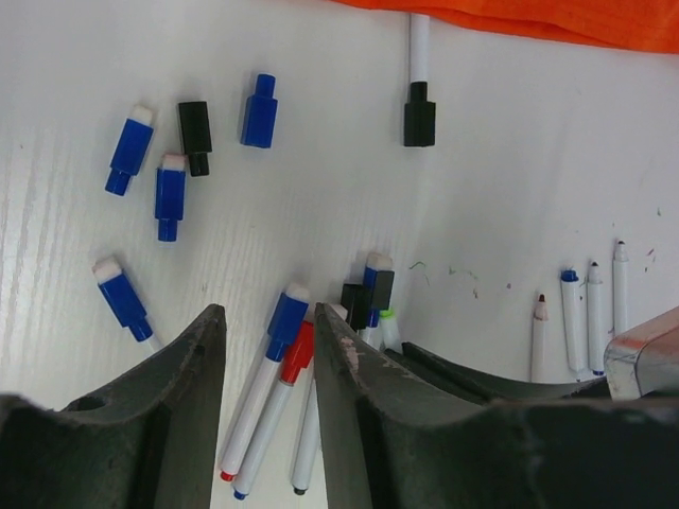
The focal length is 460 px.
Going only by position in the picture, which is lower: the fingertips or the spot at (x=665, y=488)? the spot at (x=665, y=488)
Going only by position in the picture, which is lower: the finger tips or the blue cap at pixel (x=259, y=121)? the finger tips
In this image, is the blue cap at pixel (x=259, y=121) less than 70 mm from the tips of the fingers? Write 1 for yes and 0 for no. 0
